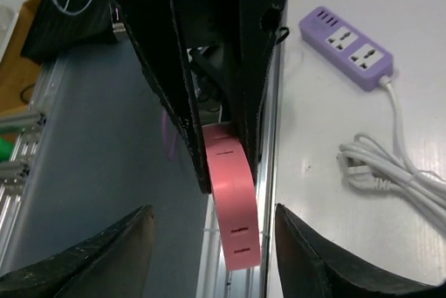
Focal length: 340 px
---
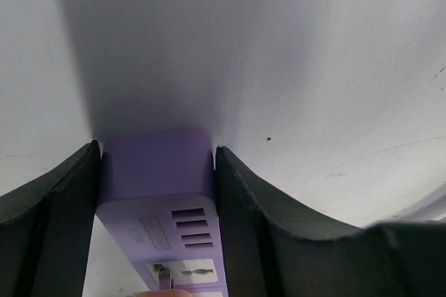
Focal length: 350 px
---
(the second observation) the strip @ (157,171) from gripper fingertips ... 18 mm
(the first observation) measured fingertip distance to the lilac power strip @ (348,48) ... 425 mm
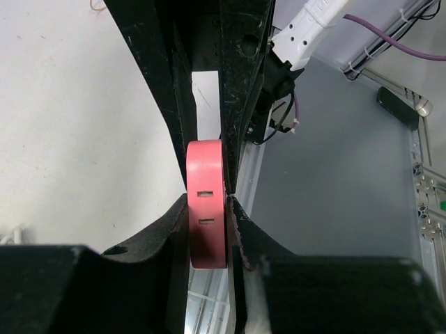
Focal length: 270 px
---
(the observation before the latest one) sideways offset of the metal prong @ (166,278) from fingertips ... right by 3 mm
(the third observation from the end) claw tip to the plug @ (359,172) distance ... 310 mm
